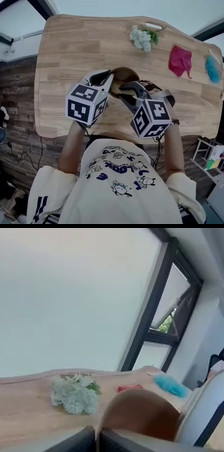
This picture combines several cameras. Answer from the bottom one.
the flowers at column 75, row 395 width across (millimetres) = 136
